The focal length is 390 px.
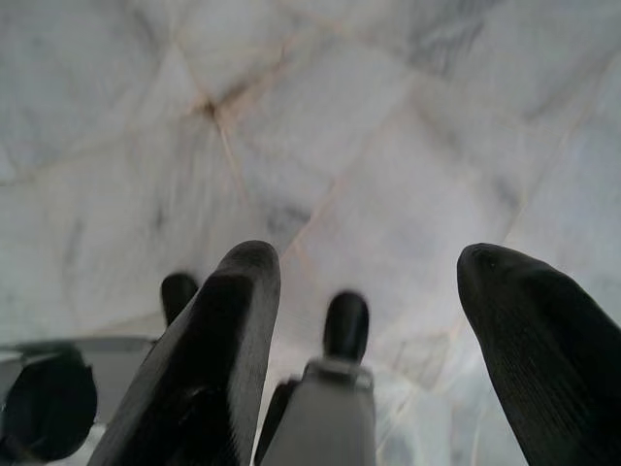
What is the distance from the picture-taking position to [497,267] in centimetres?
8.5

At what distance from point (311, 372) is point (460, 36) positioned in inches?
24.20

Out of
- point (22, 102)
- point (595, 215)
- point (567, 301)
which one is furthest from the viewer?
point (22, 102)

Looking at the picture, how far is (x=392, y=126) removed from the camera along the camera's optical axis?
2.184ft

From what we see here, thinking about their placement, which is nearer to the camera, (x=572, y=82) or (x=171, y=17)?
(x=572, y=82)

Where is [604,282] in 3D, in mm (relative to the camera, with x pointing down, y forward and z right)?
(82, 627, 470)

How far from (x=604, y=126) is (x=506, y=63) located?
186 millimetres

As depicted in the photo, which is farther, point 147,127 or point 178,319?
point 147,127

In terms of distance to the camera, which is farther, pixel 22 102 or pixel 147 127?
pixel 22 102

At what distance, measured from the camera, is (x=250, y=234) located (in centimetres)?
68.4

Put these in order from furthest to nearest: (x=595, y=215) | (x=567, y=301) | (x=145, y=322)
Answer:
1. (x=145, y=322)
2. (x=595, y=215)
3. (x=567, y=301)

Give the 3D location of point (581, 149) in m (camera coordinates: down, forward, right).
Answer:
(-0.132, 0.635, 0.441)

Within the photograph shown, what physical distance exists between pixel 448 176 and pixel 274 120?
1.032 ft

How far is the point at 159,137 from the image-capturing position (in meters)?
0.707

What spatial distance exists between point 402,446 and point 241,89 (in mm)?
672

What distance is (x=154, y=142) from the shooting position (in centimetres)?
70.8

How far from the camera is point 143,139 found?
28.02 inches

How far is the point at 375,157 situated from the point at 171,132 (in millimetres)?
370

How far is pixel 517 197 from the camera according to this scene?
2.111ft

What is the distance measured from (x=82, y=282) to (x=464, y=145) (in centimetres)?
72.2

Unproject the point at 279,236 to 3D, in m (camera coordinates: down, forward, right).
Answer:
(0.010, 0.678, -0.056)

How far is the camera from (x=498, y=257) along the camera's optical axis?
8.9cm

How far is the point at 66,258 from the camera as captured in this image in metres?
0.721
